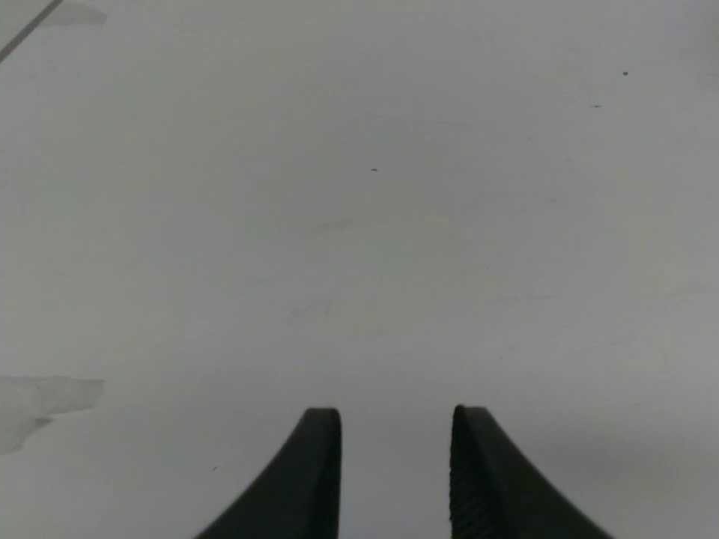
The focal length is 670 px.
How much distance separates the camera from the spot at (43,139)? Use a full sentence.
The spot at (43,139) has a depth from the camera of 0.405 m.

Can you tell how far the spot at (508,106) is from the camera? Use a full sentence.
From the viewpoint of this photo, the spot at (508,106) is 0.409 m away.

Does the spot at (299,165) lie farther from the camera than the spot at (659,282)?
yes

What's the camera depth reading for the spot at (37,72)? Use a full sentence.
The spot at (37,72) is at a depth of 0.463 m.

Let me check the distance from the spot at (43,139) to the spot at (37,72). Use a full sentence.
As the crow flies, the spot at (43,139) to the spot at (37,72) is 0.087 m.

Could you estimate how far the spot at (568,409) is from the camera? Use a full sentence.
The spot at (568,409) sits 0.255 m from the camera.

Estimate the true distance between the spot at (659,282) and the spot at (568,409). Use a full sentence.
In the real scene, the spot at (659,282) and the spot at (568,409) are separated by 0.085 m, point to point.

